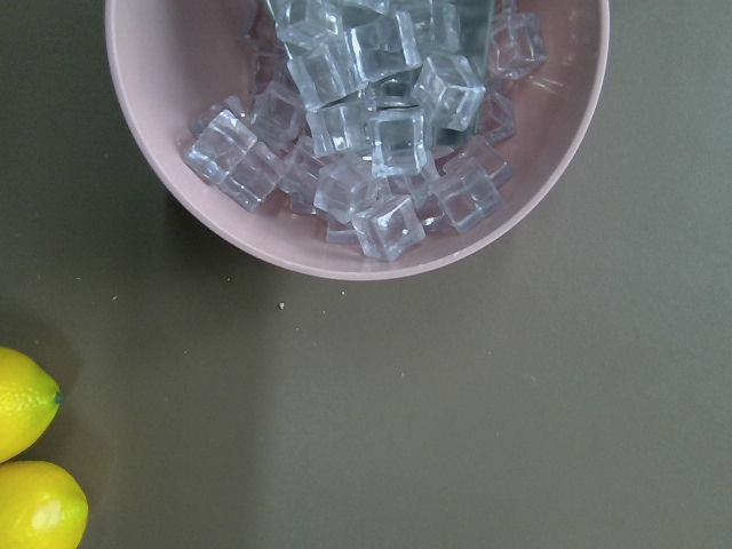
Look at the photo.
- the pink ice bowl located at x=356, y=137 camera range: 0.227m
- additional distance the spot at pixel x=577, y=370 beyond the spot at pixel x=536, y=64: 0.070m
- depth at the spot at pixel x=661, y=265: 0.322m
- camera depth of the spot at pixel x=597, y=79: 0.216m
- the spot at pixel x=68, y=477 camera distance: 0.297m
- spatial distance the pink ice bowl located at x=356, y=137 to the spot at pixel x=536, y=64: 0.101m
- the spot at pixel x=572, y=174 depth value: 0.315m
